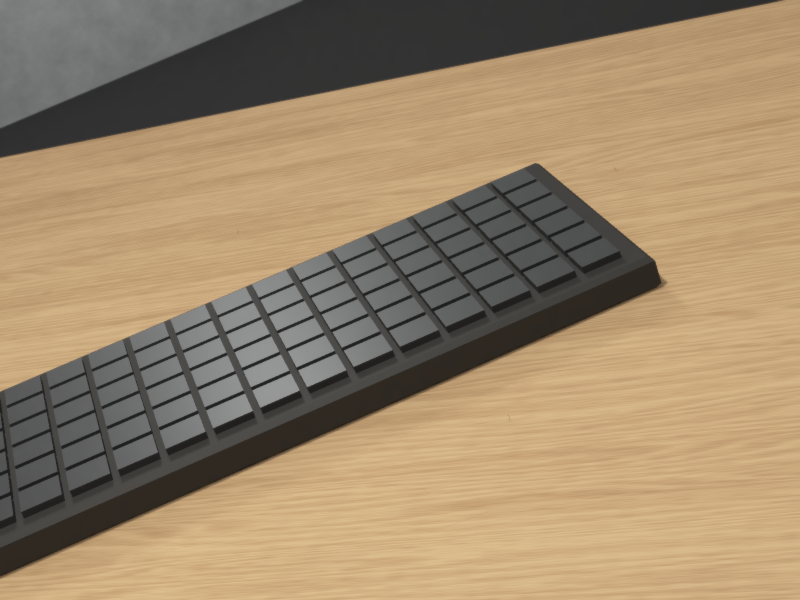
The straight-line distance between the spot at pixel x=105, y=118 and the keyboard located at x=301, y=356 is 287.0 cm.
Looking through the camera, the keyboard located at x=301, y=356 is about 65.6 cm away.
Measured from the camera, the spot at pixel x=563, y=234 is 67.5 cm away.
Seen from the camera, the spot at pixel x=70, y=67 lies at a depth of 363.5 cm.
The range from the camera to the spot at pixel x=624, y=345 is 61.8 cm.
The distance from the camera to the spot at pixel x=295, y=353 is 66.0 cm.
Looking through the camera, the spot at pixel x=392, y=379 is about 63.0 cm away.
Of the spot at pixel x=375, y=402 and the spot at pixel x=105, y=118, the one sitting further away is the spot at pixel x=105, y=118.
